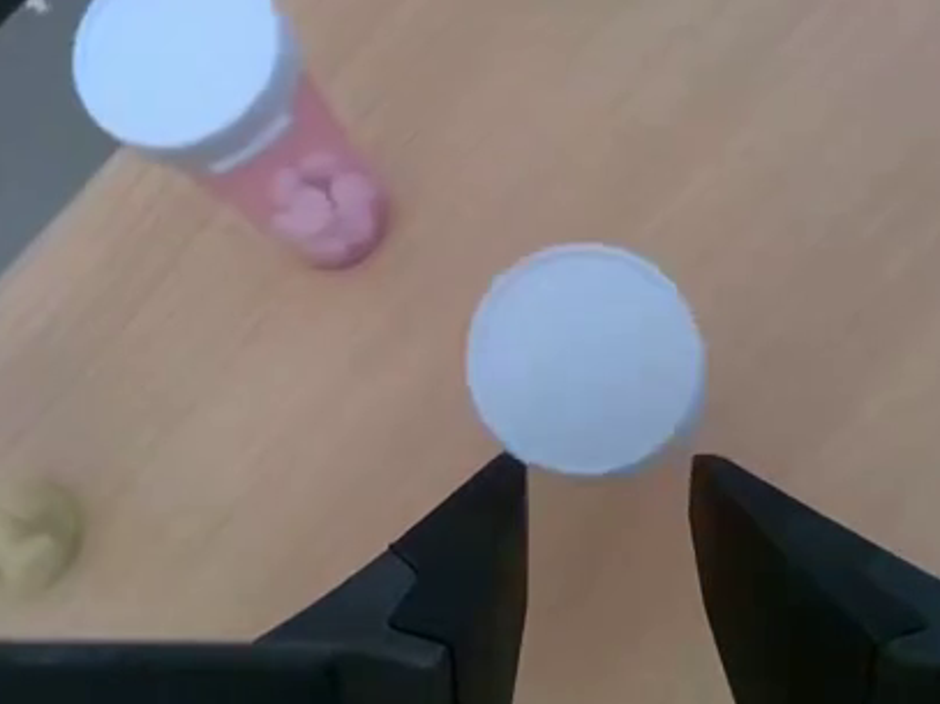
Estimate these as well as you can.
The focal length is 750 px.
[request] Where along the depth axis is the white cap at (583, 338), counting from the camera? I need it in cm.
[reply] Close to 9.5 cm.
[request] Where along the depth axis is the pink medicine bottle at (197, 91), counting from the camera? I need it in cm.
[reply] Close to 8.9 cm.
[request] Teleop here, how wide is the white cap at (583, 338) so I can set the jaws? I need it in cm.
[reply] Looks like 3.0 cm.
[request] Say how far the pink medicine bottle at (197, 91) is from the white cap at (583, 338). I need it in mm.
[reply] Estimated: 56 mm.
